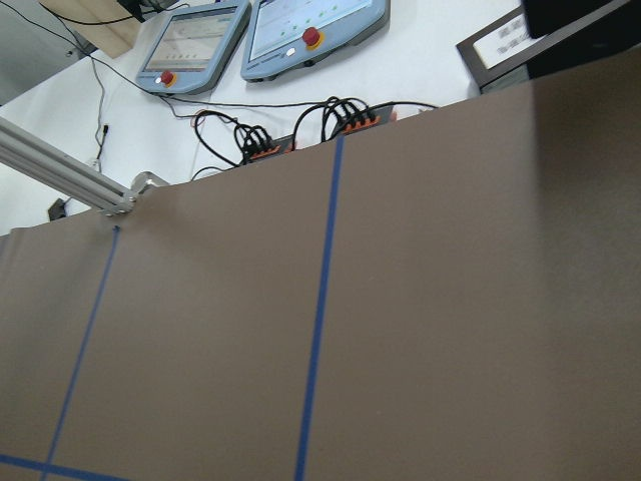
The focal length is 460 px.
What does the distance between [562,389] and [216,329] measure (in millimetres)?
356

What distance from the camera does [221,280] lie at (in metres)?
0.563

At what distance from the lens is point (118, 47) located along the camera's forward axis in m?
1.250

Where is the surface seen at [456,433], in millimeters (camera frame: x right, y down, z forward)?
(107, 154, 366)

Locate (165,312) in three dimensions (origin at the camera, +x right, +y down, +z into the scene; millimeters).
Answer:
(-197, 93, 588)

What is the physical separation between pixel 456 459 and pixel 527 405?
6.9 cm

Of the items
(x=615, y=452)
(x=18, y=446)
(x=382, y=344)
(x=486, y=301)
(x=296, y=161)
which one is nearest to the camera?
(x=615, y=452)

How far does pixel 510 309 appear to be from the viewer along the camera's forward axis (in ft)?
1.258

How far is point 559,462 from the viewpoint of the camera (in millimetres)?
326

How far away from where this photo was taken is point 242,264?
555 mm

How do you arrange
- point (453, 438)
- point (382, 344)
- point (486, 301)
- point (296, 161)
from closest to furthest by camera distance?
point (453, 438) → point (486, 301) → point (382, 344) → point (296, 161)

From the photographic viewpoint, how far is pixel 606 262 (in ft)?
1.189

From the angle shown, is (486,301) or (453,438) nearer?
(453,438)

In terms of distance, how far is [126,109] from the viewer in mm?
1110

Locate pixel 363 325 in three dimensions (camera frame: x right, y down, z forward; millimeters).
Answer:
(41, 83, 444)

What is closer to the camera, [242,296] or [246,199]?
[242,296]

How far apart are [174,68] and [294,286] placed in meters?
0.736

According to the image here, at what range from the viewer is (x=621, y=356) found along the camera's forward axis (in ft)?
1.092

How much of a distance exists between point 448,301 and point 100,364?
463 mm

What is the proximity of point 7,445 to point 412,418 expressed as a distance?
0.583 m

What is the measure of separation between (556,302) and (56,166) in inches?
26.01

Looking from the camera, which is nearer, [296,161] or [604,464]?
[604,464]

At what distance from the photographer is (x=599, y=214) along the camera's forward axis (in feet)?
1.243
